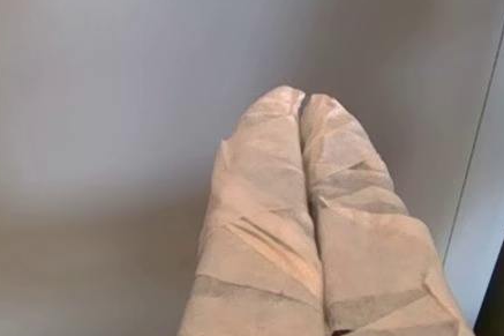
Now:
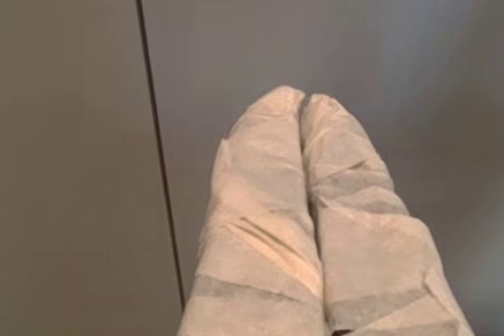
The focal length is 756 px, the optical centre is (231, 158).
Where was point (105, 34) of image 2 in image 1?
out of view
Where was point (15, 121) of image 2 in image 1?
out of view
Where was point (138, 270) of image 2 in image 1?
out of view
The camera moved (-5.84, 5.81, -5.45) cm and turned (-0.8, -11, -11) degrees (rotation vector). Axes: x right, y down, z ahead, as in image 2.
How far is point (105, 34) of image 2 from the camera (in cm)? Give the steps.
In image 1: out of view, so can't triangulate
Estimated depth ≈ 58.4 cm
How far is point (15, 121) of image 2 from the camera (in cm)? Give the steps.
In image 1: out of view, so can't triangulate
Estimated depth ≈ 64.7 cm
